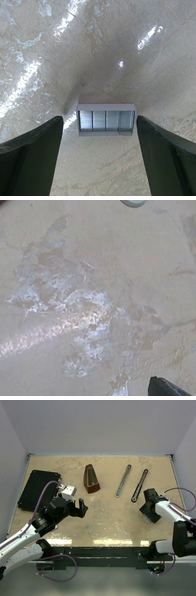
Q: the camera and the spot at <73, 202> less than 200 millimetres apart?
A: No
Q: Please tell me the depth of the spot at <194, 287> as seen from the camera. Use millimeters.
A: 407 millimetres
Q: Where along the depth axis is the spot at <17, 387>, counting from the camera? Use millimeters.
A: 302 millimetres
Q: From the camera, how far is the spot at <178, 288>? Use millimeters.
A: 399 millimetres
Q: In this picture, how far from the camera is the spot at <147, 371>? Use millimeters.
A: 352 millimetres
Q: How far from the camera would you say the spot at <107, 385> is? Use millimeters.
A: 332 millimetres
